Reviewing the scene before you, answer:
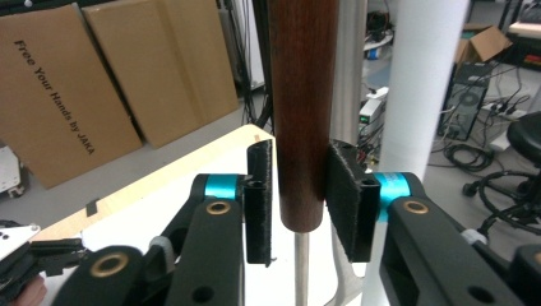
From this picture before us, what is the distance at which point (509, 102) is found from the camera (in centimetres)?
175.6

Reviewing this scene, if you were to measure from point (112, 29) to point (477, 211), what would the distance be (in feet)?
6.688

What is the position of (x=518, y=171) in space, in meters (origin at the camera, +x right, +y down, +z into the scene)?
(1.040, 0.081, 1.156)

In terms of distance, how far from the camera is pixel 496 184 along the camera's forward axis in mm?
1273

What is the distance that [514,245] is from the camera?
105.0cm

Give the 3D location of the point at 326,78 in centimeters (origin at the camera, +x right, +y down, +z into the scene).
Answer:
(1.6, -2.1, 7.9)

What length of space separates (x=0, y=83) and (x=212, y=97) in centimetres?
116.1

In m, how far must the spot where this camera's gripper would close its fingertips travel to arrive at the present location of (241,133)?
0.671

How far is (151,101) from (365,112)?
4.506 ft

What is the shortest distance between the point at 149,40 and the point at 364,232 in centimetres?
188.6

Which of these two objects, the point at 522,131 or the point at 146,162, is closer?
the point at 522,131

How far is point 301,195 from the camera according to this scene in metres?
0.097

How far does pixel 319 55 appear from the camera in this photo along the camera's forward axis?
0.074 m

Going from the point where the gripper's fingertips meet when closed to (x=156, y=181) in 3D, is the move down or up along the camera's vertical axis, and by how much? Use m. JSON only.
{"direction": "down", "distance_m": 0.063}

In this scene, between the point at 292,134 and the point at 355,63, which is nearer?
the point at 292,134

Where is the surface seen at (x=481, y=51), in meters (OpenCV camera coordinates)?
(1.551, -0.742, 2.025)

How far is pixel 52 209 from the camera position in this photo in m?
1.590

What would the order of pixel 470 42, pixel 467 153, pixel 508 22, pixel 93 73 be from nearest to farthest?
pixel 467 153 → pixel 93 73 → pixel 470 42 → pixel 508 22

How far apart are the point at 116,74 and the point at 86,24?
1.013 feet

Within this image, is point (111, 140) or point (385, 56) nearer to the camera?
point (111, 140)

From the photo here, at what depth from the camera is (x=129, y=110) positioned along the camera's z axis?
1.931 metres

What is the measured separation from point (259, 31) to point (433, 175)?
1.133 meters

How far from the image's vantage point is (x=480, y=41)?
2054 mm

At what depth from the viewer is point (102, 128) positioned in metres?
1.789

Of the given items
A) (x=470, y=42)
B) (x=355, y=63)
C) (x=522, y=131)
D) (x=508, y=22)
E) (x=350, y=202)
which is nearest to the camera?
(x=350, y=202)

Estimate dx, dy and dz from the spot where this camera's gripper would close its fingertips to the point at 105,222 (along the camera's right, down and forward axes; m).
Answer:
(-0.340, 0.134, 0.438)

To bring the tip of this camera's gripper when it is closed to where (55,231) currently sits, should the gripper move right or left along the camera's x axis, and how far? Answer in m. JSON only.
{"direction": "left", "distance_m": 0.456}
